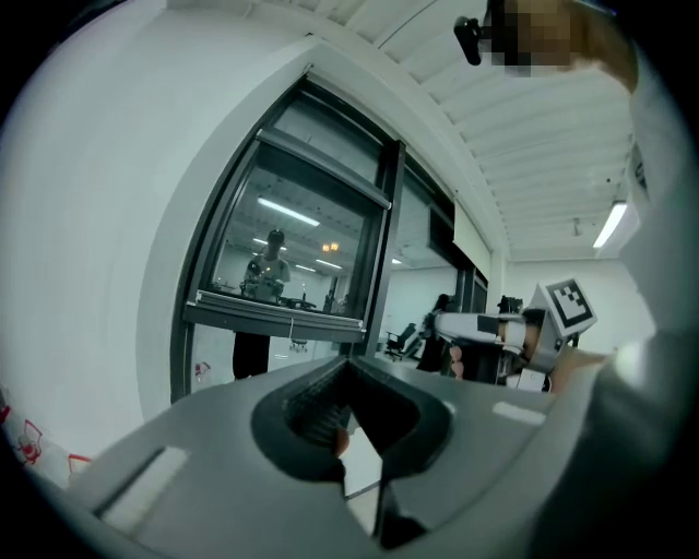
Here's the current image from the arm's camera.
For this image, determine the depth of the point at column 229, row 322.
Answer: 18.8 inches.
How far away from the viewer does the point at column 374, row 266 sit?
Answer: 32.6 inches.
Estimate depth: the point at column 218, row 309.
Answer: 17.8 inches.
